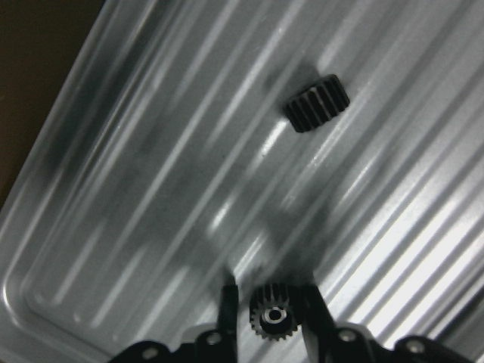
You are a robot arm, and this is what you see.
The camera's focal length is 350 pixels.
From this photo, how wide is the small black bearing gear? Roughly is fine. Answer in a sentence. The small black bearing gear is roughly 2 centimeters across.
